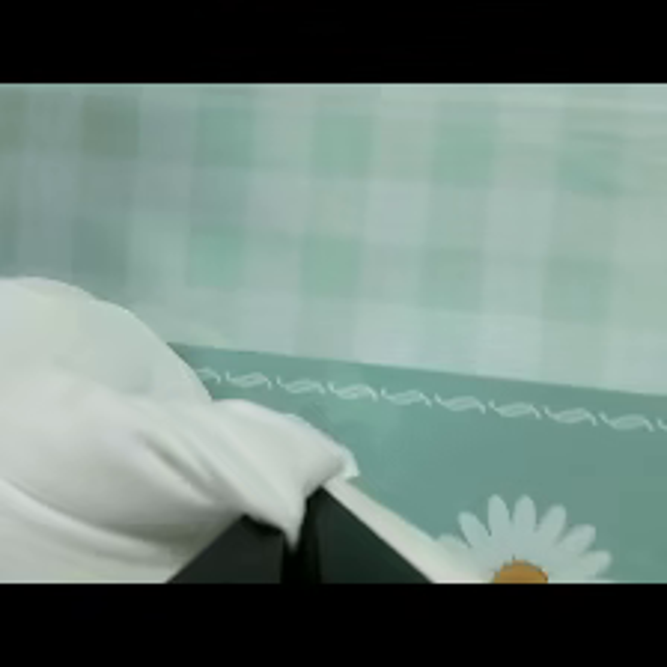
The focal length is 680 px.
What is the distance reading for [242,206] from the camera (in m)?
0.460

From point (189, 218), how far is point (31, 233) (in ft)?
0.361

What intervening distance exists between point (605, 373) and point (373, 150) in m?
0.209

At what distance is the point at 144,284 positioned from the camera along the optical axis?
46.7 centimetres

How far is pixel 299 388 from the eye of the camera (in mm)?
459

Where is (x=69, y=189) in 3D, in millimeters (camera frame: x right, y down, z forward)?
(-150, -125, 468)

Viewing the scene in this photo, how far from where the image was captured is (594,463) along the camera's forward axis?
440 mm

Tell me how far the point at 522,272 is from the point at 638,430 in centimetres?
12.5

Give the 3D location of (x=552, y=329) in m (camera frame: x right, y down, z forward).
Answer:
(0.170, -0.028, 0.443)

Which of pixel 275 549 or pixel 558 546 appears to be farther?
pixel 558 546

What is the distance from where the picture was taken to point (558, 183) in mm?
442

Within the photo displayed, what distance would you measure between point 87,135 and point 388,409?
0.276 m

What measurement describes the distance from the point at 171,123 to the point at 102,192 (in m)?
0.066

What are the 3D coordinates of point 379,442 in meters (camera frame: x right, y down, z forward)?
(0.060, 0.047, 0.454)

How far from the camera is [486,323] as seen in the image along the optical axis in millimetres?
447

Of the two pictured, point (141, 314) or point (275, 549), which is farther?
point (141, 314)

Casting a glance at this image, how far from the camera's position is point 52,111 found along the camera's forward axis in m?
0.468

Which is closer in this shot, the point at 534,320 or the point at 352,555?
the point at 352,555

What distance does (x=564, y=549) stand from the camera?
1.447ft

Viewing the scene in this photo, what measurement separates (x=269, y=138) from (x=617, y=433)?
11.72 inches

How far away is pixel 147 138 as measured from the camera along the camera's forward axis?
46.5 centimetres
